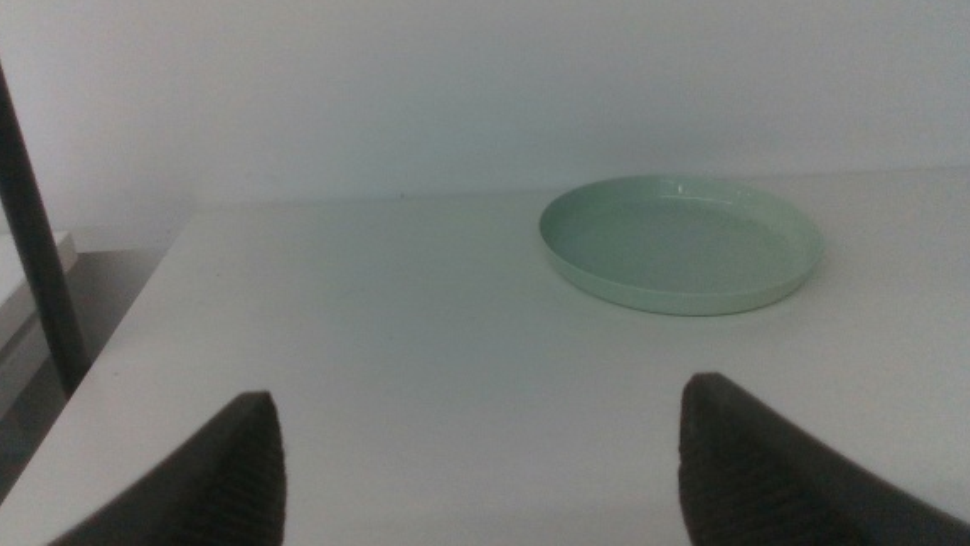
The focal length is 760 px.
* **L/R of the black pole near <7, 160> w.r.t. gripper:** left
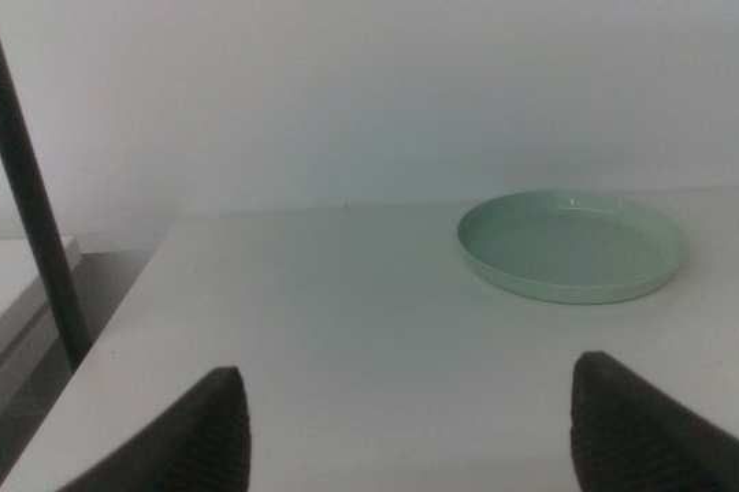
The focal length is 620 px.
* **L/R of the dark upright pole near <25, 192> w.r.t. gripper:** left
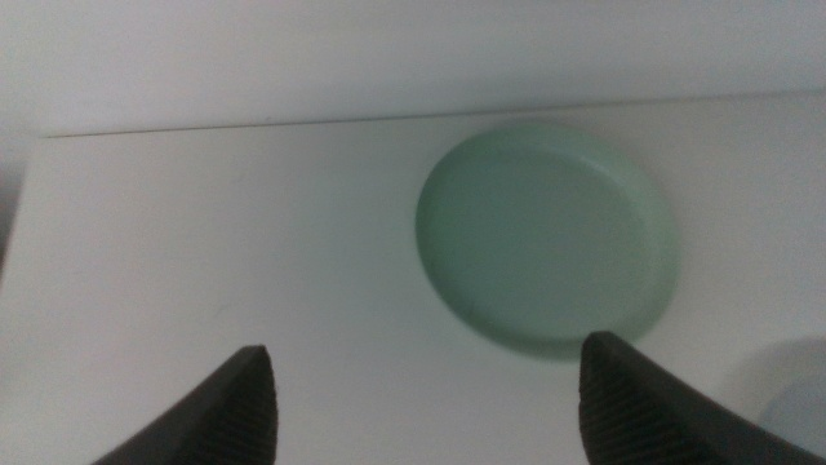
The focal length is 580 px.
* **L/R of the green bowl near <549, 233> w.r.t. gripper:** right
